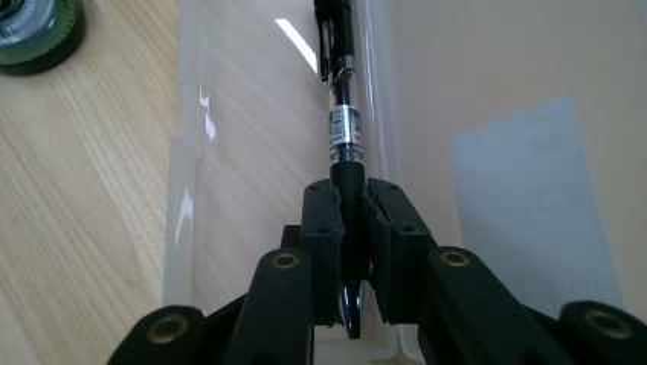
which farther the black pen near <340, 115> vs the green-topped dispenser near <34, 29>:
the green-topped dispenser
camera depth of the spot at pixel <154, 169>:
0.13 metres
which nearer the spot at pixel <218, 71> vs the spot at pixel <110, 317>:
the spot at pixel <110, 317>
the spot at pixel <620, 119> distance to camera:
0.15 metres
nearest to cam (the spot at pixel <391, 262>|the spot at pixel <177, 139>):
the spot at pixel <391, 262>
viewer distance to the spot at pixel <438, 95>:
0.14 metres
